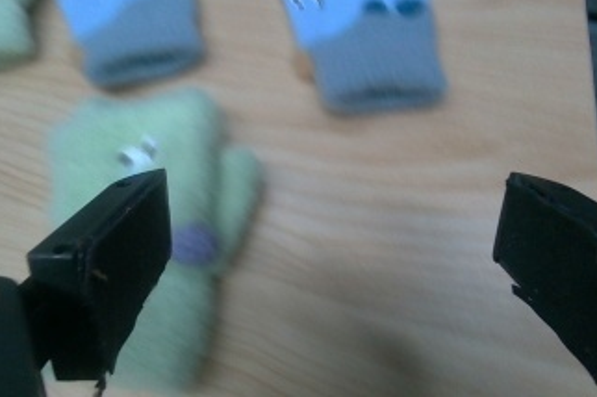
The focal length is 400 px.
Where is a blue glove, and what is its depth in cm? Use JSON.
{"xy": [356, 2], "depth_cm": 21.2}
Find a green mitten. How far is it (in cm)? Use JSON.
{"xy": [121, 138], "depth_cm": 15.8}
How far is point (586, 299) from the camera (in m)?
0.07
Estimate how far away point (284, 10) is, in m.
0.23
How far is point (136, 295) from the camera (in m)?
0.08
